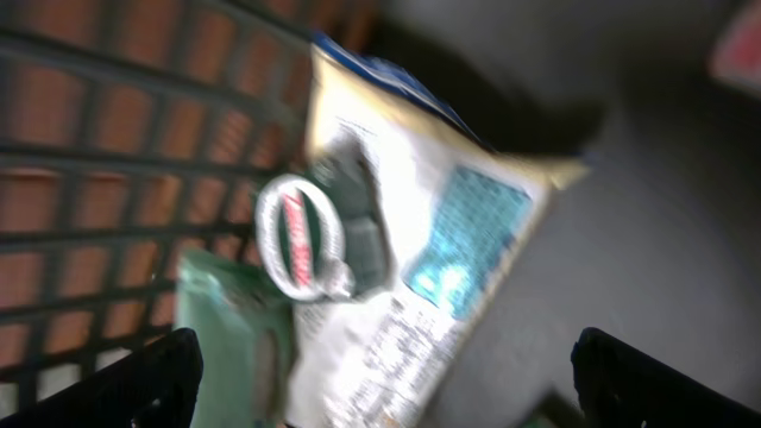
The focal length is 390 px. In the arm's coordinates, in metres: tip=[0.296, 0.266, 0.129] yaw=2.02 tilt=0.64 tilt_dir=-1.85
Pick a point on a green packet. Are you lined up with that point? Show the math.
Green packet: at (232, 327)
Where the gripper would land if lowered vertically: (467, 290)
Offset right in the image ~ -0.112 m
Offset up in the image ~ -0.027 m
Image right, in the arm's axes = (cos(yaw), sin(yaw)) = (cos(2.02), sin(2.02)) = (-0.434, 0.901)
Image up, in the arm's axes = (-sin(yaw), cos(yaw)) = (-0.901, -0.434)
Move = offset right * image right + offset up * image up = -0.112 * (-0.434, 0.901) + (-0.027) * (-0.901, -0.434) = (0.073, -0.089) m
Goal = tip + move = (0.296, 0.266) + (0.073, -0.089) = (0.369, 0.177) m
Distance to move = sqrt(0.073**2 + (-0.089)**2) = 0.115 m
Lined up (within 0.02 m)? 0.115 >= 0.02, so no
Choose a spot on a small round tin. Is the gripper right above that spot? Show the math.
Small round tin: at (300, 235)
Where the gripper would land if lowered vertically: (467, 290)
Offset right in the image ~ -0.076 m
Offset up in the image ~ 0.019 m
Image right, in the arm's axes = (cos(yaw), sin(yaw)) = (cos(2.02), sin(2.02)) = (-0.434, 0.901)
Image up, in the arm's axes = (-sin(yaw), cos(yaw)) = (-0.901, -0.434)
Move = offset right * image right + offset up * image up = -0.076 * (-0.434, 0.901) + 0.019 * (-0.901, -0.434) = (0.016, -0.077) m
Goal = tip + move = (0.296, 0.266) + (0.016, -0.077) = (0.312, 0.189) m
Distance to move = sqrt(0.016**2 + (-0.077)**2) = 0.079 m
Lined up (within 0.02 m)? 0.079 >= 0.02, so no
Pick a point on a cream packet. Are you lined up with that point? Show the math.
Cream packet: at (458, 239)
Where the gripper would land if lowered vertically: (467, 290)
Offset right in the image ~ -0.004 m
Offset up in the image ~ 0.022 m
Image right, in the arm's axes = (cos(yaw), sin(yaw)) = (cos(2.02), sin(2.02)) = (-0.434, 0.901)
Image up, in the arm's axes = (-sin(yaw), cos(yaw)) = (-0.901, -0.434)
Move = offset right * image right + offset up * image up = -0.004 * (-0.434, 0.901) + 0.022 * (-0.901, -0.434) = (-0.018, -0.013) m
Goal = tip + move = (0.296, 0.266) + (-0.018, -0.013) = (0.278, 0.253) m
Distance to move = sqrt((-0.018)**2 + (-0.013)**2) = 0.022 m
Lined up (within 0.02 m)? 0.022 >= 0.02, so no
